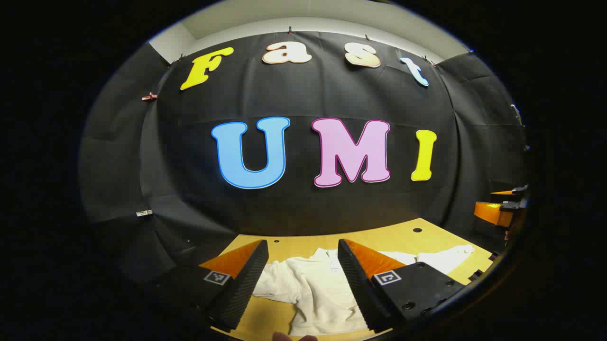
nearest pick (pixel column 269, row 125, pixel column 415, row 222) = pixel column 269, row 125
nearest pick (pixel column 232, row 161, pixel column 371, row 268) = pixel column 371, row 268
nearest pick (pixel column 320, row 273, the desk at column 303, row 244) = pixel column 320, row 273
